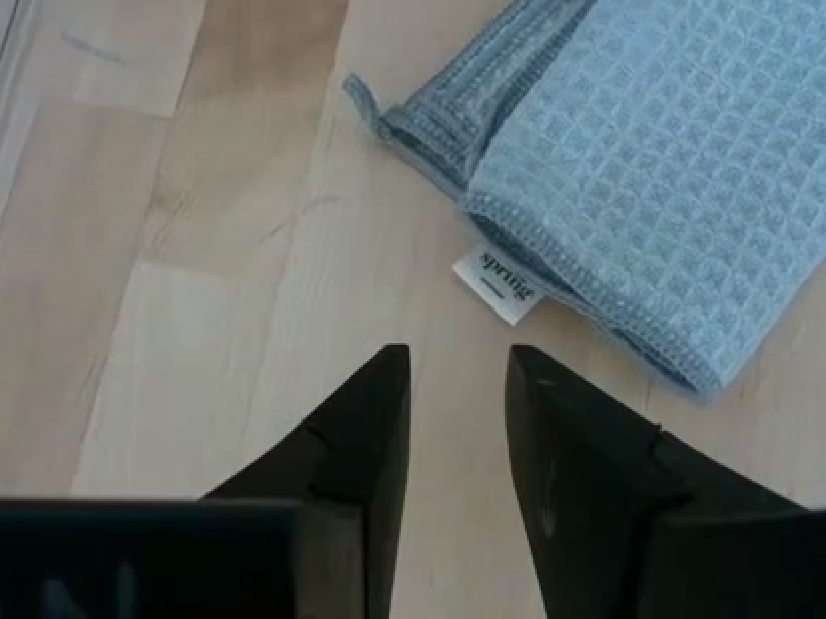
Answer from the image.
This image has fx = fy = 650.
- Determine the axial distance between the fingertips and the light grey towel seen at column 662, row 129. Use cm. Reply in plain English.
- About 8.0 cm.
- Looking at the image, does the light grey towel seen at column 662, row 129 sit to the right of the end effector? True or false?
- True
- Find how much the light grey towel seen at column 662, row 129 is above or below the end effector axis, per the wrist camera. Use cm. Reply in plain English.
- A correction of 3.0 cm up.
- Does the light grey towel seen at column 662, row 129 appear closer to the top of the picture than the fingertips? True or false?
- True.
